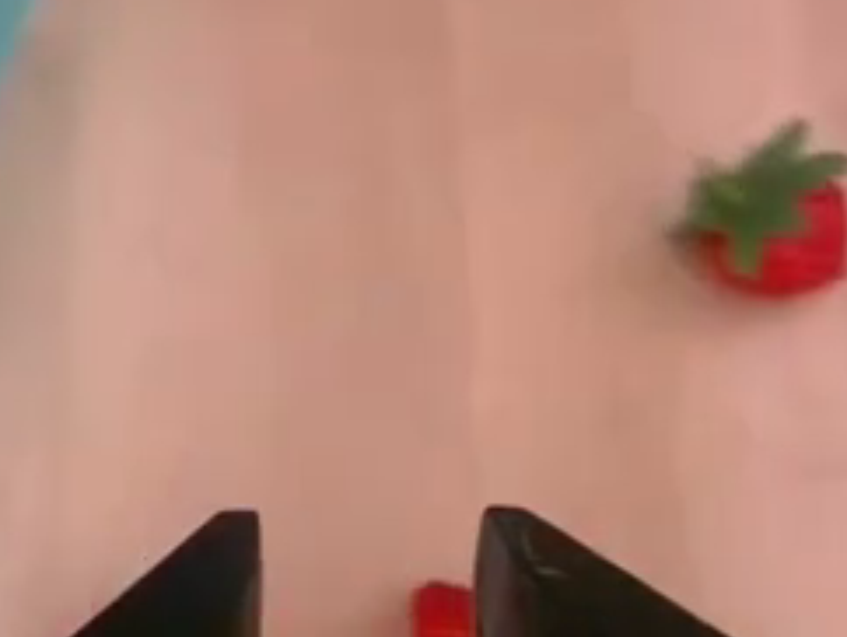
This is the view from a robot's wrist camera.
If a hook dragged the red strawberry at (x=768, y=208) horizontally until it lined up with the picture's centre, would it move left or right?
left

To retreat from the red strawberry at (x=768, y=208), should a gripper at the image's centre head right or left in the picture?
left

